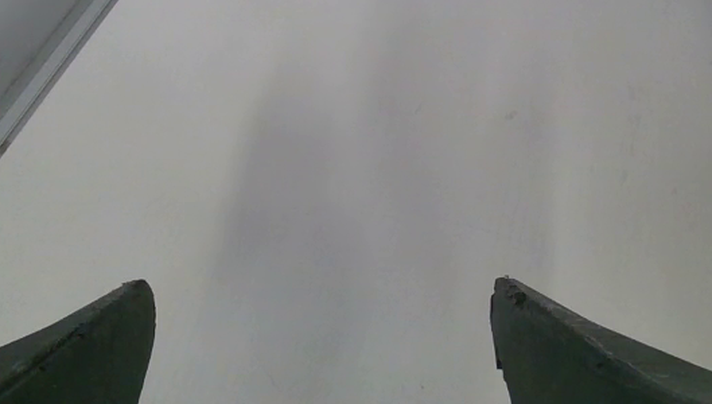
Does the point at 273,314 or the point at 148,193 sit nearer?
the point at 273,314

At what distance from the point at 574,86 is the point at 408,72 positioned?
88 mm

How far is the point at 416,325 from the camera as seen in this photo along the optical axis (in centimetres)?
23.9

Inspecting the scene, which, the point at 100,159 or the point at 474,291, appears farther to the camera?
the point at 100,159

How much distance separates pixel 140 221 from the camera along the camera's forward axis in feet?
0.87

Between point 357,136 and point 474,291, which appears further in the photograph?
point 357,136

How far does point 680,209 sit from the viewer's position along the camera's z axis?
0.903 feet

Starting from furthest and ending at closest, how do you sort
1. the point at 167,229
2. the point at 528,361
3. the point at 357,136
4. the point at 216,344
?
the point at 357,136
the point at 167,229
the point at 216,344
the point at 528,361

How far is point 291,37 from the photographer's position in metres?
0.34

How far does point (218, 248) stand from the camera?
0.26m

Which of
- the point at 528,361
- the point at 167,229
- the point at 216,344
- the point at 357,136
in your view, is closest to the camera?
the point at 528,361

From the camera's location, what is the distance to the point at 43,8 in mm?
365

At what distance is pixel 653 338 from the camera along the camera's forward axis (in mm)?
239

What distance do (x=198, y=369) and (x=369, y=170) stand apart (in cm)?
12.2

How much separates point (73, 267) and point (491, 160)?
20.2 cm

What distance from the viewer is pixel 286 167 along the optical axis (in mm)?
283

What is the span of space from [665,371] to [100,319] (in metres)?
0.10

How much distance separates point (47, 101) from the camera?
305 millimetres

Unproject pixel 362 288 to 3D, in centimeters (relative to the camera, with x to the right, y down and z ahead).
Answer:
(0.2, 3.7, 24.8)

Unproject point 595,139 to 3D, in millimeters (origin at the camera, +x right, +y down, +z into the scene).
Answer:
(120, -31, 298)

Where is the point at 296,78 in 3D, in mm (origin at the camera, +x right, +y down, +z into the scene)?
(-33, -67, 317)

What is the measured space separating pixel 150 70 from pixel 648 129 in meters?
0.27

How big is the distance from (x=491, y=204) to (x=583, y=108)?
0.08 m
